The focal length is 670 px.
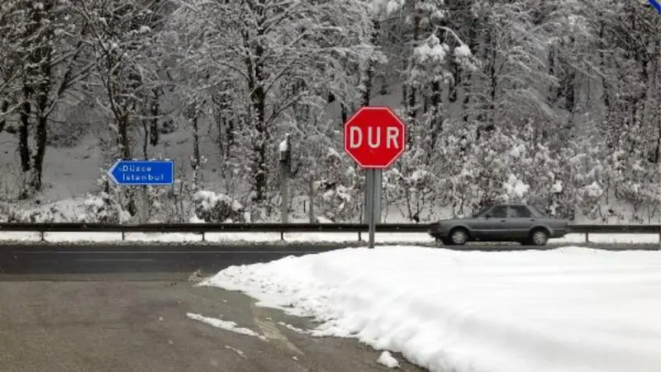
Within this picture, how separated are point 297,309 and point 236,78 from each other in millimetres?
21718

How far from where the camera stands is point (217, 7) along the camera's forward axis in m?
27.9

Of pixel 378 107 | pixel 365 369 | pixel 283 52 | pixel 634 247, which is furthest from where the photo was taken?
pixel 283 52

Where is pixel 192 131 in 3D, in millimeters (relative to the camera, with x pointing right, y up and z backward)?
(-8123, 3244, -39438)

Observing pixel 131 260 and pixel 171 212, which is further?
pixel 171 212

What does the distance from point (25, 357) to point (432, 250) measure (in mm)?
8182

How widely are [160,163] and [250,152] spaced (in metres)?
5.34

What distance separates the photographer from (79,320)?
8.22 m

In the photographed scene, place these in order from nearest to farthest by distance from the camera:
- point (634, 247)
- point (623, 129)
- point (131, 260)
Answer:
point (131, 260) → point (634, 247) → point (623, 129)

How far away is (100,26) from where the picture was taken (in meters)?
28.2

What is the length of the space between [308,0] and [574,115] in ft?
70.3

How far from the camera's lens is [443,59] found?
34.2 metres

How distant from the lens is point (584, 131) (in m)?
37.2

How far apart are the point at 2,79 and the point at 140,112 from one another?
32.4ft

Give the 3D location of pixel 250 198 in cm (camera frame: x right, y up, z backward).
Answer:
(-339, -54, -2841)

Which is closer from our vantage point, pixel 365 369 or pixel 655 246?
pixel 365 369

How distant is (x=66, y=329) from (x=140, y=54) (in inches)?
951

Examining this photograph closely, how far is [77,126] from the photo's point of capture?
42969 millimetres

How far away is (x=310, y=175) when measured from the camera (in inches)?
1192

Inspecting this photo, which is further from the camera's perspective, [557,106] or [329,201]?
[557,106]

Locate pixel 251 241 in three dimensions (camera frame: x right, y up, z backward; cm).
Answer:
(-284, -201, -2408)

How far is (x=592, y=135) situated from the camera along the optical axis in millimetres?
33156

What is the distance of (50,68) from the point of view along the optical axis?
34.5m
